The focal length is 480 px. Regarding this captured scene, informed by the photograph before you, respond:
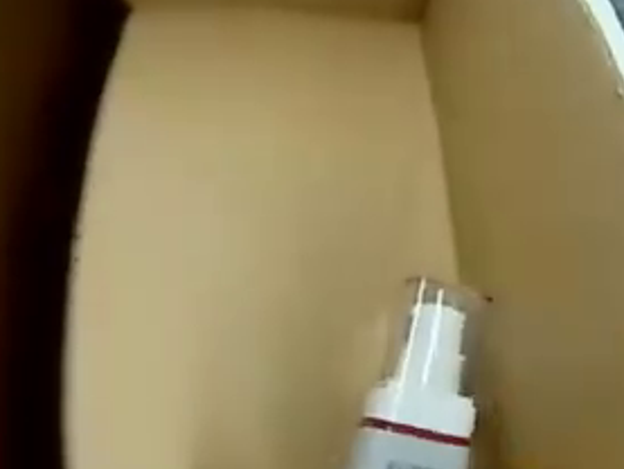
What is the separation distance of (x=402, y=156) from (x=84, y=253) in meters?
0.112

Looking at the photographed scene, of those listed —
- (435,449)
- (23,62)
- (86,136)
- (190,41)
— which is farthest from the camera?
(190,41)

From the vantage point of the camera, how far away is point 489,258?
0.131 metres

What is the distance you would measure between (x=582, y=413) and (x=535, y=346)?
2.4cm

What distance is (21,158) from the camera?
0.415 feet

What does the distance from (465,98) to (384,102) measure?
0.112 ft

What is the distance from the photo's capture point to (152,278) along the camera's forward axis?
13.9cm

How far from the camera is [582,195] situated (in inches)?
3.58

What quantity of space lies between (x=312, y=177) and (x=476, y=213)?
2.15 inches

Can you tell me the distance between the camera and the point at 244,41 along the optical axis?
176 mm

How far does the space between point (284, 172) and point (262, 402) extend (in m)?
0.074

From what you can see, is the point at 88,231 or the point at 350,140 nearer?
the point at 88,231

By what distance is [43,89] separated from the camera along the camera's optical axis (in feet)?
0.449

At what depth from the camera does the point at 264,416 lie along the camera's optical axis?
12.9cm

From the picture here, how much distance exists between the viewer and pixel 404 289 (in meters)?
0.148

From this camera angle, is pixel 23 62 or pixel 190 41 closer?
pixel 23 62

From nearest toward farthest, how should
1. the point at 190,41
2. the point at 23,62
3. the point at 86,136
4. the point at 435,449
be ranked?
the point at 435,449 → the point at 23,62 → the point at 86,136 → the point at 190,41

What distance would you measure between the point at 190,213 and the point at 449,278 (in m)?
0.086

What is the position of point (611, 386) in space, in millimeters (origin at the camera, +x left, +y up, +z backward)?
(-59, -29, -77)

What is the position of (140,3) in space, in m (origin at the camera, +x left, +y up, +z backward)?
(0.071, 0.096, -0.171)

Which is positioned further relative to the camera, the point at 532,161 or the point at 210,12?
the point at 210,12

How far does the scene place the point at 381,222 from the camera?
15.6 cm

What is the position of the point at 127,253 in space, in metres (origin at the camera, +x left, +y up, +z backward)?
(0.057, -0.005, -0.140)
